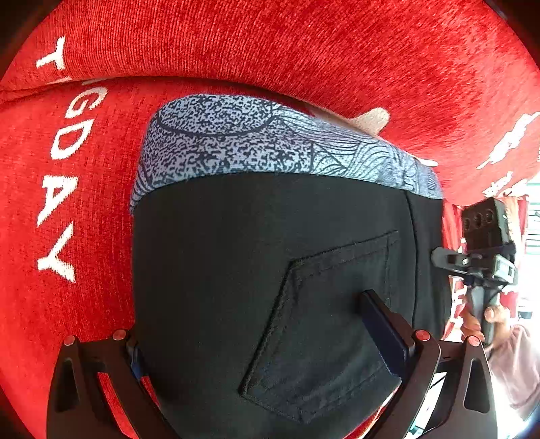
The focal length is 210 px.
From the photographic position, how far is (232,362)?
0.230 feet

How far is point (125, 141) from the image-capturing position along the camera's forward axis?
3.97 inches

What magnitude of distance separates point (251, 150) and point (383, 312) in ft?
0.308

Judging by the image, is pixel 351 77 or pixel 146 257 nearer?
pixel 146 257

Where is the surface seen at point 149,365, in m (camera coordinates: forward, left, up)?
(0.063, 0.050, -0.055)

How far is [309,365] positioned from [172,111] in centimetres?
13.1

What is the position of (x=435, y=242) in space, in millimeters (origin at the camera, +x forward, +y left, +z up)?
(165, -169, -10)

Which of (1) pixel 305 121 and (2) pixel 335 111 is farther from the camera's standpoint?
(2) pixel 335 111

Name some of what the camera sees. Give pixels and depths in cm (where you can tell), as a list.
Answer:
- blue-grey patterned waistband [236, 135]: 7.6 cm
- red blanket [304, 44]
- back pocket [324, 331]: 9.2 cm
- black pants [236, 270]: 7.5 cm

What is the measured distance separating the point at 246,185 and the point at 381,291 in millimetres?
104

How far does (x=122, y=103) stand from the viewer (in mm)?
99

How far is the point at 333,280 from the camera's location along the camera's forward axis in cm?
9.7

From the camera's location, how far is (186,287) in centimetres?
6.8

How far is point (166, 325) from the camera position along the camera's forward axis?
6.4cm

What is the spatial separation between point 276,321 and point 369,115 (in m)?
0.181

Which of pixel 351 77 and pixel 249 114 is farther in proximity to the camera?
pixel 351 77

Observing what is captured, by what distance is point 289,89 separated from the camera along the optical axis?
12.7 cm

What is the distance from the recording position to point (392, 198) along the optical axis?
130 mm
